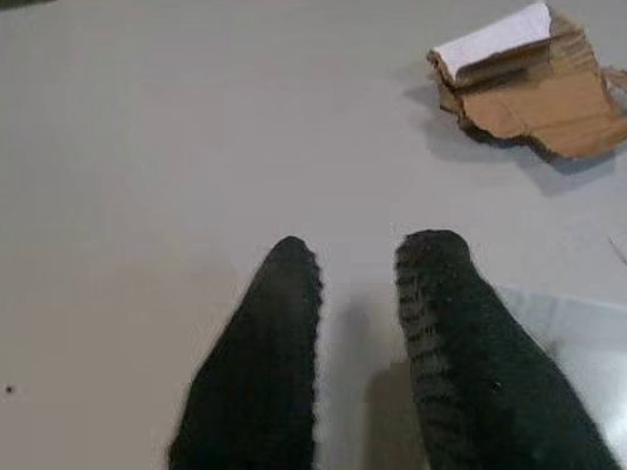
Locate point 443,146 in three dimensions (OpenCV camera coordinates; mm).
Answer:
(62, -42, 243)

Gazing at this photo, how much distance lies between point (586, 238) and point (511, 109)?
6.7 cm

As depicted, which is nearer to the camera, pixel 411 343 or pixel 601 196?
pixel 411 343

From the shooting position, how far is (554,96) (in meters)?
0.23

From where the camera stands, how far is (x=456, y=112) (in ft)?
0.83

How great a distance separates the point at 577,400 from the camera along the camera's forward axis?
0.06 metres

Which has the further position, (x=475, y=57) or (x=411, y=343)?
(x=475, y=57)

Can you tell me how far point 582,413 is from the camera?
61 mm

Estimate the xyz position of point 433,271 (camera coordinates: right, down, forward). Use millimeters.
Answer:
(19, 6, 81)

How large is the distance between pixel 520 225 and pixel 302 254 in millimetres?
140

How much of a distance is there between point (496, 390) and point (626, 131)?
0.20 metres

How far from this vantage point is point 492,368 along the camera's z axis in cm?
6.2

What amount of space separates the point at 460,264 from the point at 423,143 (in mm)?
174

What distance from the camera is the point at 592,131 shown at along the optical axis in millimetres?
221

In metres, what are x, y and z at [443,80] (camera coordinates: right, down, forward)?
(0.065, -0.077, 0.253)

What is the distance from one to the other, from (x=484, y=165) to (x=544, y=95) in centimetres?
4.3

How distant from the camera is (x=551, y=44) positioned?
254 millimetres

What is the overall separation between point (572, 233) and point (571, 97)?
0.07 m

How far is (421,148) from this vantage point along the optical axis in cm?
24.2

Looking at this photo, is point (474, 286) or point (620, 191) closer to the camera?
point (474, 286)

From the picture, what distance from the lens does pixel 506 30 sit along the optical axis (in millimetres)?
264
